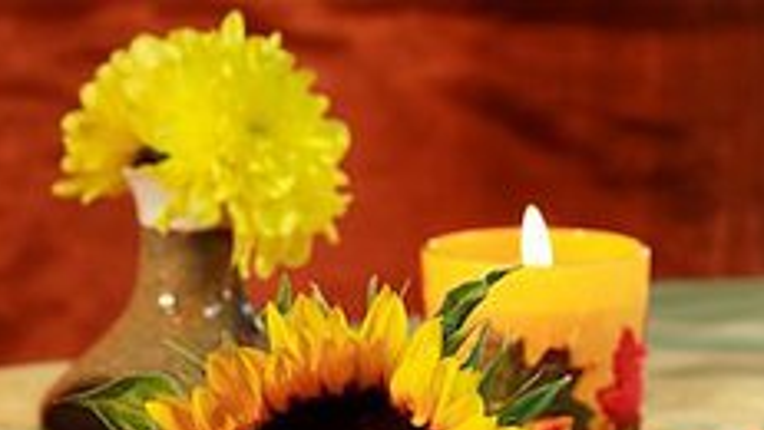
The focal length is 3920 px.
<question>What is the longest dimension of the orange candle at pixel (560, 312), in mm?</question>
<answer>approximately 78 mm</answer>
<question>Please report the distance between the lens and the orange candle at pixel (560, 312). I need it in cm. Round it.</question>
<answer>approximately 128 cm</answer>
